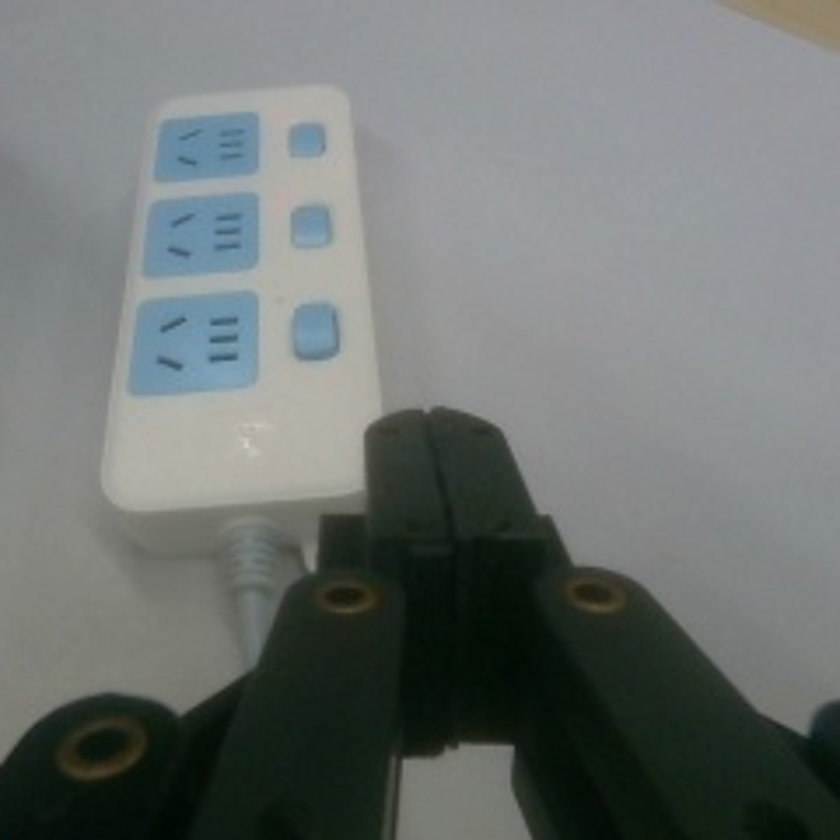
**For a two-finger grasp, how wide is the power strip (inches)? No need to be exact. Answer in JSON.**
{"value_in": 3}

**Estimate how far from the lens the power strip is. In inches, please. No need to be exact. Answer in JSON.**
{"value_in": 8}

